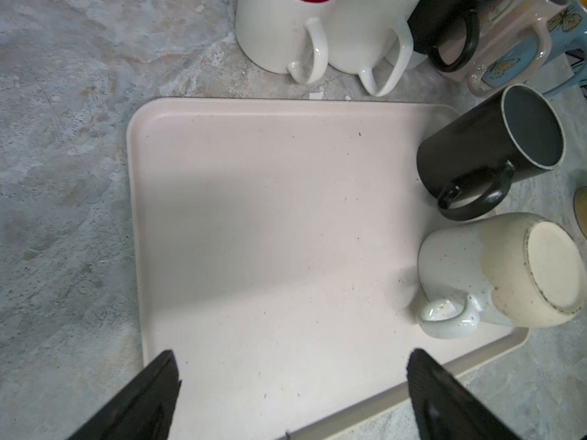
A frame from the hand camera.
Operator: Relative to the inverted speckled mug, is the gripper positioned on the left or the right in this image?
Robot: left
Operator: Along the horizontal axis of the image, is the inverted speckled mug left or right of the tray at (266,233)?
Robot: right
